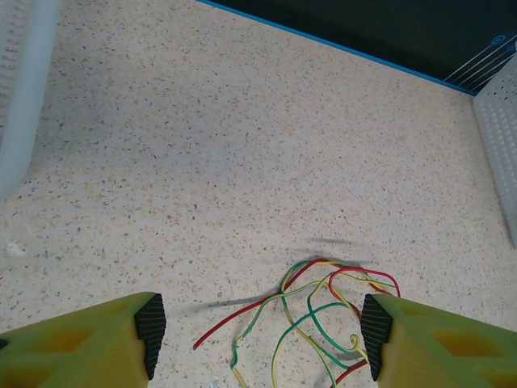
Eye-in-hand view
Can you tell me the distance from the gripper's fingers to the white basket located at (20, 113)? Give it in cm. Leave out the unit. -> 16.8
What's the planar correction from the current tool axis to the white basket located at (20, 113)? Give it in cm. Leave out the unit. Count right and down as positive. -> (-13.1, -3.5)
